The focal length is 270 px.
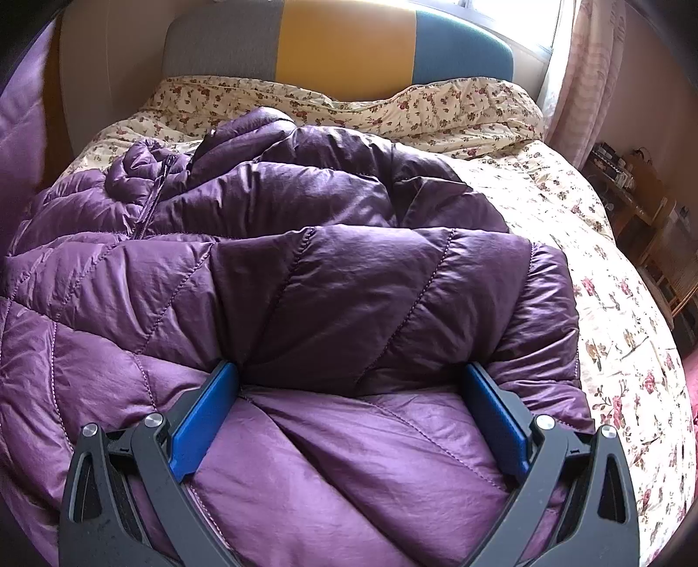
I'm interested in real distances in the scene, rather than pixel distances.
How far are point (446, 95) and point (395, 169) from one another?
0.696 meters

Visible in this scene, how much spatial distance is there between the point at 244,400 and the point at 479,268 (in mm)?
105

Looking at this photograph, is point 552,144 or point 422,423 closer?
point 422,423

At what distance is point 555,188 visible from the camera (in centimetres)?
49.2

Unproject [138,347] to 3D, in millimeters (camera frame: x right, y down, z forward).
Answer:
(-85, 23, 83)

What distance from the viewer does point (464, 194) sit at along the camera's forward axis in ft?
0.450

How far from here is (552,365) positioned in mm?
85

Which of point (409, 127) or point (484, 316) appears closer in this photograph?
point (484, 316)

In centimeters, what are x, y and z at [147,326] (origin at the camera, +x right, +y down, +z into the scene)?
(-8.1, 1.4, 8.6)

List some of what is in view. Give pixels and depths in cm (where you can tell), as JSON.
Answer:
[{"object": "bedspread", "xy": [567, 244], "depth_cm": 19.7}, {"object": "quilted puffer jacket", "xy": [332, 284], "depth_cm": 9.2}, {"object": "headboard", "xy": [345, 44]}]

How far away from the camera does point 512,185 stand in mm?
383

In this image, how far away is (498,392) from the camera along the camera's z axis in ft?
0.254

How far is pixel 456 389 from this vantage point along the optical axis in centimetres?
9.9

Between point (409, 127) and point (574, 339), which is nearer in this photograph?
point (574, 339)

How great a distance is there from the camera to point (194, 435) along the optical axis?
0.061 m

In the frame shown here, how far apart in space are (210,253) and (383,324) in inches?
2.90

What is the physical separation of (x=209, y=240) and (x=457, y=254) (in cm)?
12.3

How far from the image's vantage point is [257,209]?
0.134m
